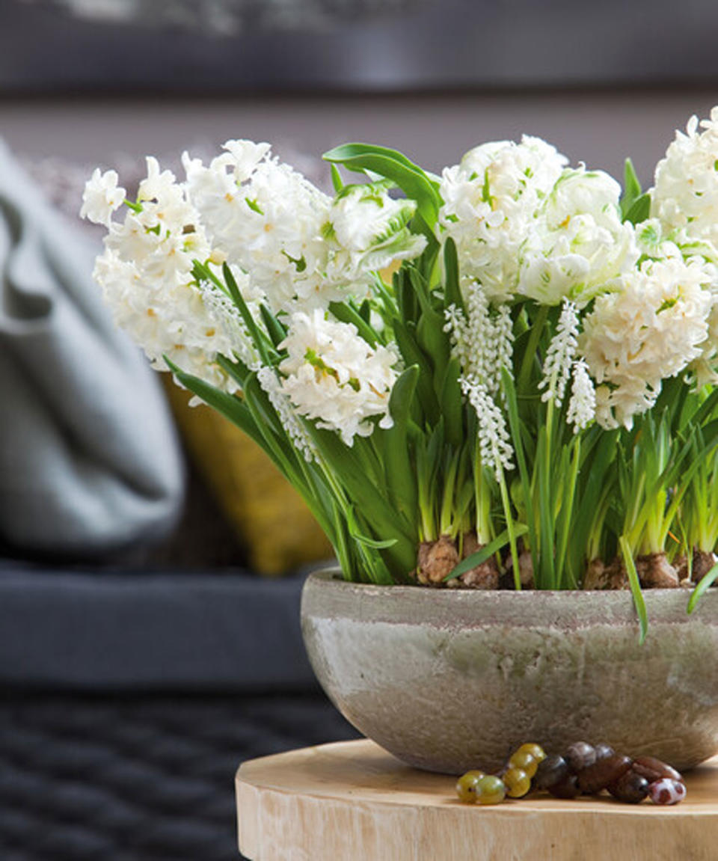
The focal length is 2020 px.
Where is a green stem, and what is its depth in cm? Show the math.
Pixel: (510, 529)
Endpoints: (500, 467), (519, 591)
Span in pixels = √((519 − 500)² + (591 − 467)²) = 125 px
True span ≈ 7.1 cm
Depth = focal length × true span / span in pixels = 2020 × 7.1 / 125 = 114.7 cm
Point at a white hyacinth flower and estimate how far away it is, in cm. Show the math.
Pixel: (170, 284)
Endpoints: (148, 158), (229, 391)
Span in pixels = √((229 − 148)² + (391 − 158)²) = 247 px
True span ≈ 14.6 cm
Depth = focal length × true span / span in pixels = 2020 × 14.6 / 247 = 119.4 cm
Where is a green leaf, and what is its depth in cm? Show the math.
Pixel: (520, 459)
Endpoints: (505, 368), (537, 569)
Span in pixels = √((537 − 505)² + (569 − 368)²) = 204 px
True span ≈ 11.6 cm
Depth = focal length × true span / span in pixels = 2020 × 11.6 / 204 = 114.9 cm
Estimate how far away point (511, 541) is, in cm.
115.6
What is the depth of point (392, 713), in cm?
119.2
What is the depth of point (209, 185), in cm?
115.3
